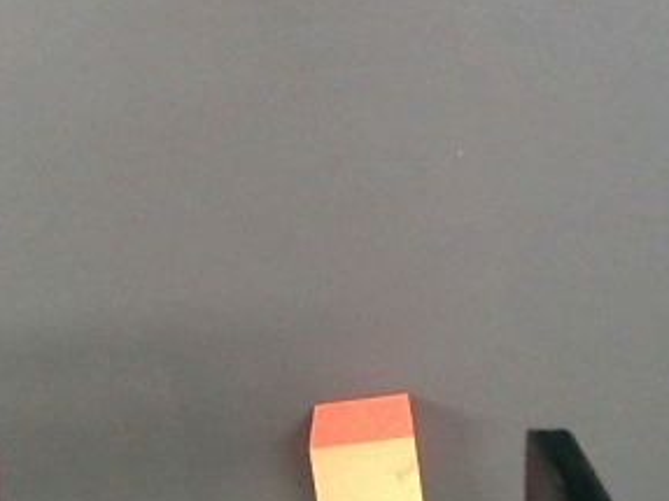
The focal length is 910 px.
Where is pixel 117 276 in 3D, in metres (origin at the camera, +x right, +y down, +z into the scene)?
(-0.137, 0.015, 0.571)

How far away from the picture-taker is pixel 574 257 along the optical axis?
561mm

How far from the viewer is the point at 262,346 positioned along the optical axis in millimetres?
580

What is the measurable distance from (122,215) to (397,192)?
171mm

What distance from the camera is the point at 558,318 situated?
0.570 metres

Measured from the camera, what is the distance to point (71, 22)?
1.745 ft

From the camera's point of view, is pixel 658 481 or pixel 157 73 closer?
pixel 157 73

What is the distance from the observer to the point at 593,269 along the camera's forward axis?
0.562 metres

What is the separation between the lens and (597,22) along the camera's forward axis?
20.66 inches

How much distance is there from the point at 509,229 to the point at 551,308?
0.057m

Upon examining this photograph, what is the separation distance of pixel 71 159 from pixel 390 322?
0.732ft

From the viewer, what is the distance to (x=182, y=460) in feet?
1.972

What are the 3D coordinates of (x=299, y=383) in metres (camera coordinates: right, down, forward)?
(-0.023, 0.083, 0.586)

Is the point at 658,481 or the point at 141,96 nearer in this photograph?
the point at 141,96

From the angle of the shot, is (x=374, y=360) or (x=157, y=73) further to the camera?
(x=374, y=360)

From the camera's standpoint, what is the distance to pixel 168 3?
0.528 meters

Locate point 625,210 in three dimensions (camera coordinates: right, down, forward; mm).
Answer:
(176, -25, 552)

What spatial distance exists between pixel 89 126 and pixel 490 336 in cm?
28.0

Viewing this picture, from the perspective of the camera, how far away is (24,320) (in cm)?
58.0

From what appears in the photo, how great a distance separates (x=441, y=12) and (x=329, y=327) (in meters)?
0.206

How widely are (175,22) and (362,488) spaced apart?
29.5 cm
